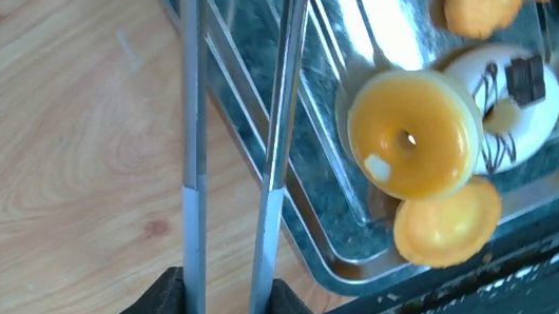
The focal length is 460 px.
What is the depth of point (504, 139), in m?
0.241
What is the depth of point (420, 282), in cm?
33.9
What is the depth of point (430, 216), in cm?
26.3
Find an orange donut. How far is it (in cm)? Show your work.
Pixel: (416, 118)
Endpoints: (349, 134), (482, 134)
Size in pixels = 482 − 349 = 133 px
True size ≈ 6.4 cm
Distance from the camera = focal length × true size ÷ size in pixels = 460 × 6.4 ÷ 133 = 22.1 cm
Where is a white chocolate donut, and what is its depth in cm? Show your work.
Pixel: (518, 126)
Endpoints: (491, 44), (526, 159)
Size in pixels = √((526 − 491)² + (159 − 44)²) = 120 px
True size ≈ 6.4 cm
Distance from the camera = focal length × true size ÷ size in pixels = 460 × 6.4 ÷ 120 = 24.5 cm
